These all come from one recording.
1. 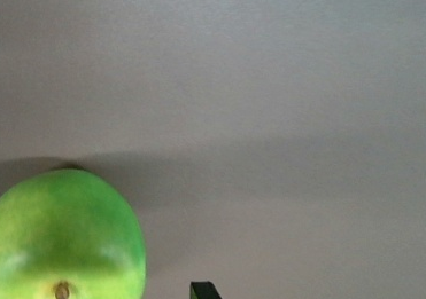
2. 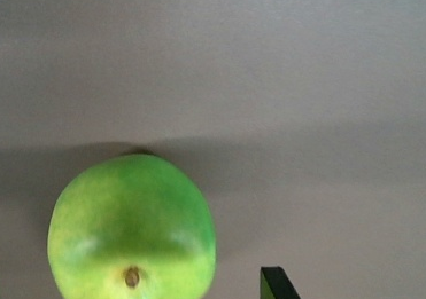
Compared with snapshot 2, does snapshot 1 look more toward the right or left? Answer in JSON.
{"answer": "right"}
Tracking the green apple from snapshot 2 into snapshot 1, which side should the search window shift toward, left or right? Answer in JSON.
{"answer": "left"}
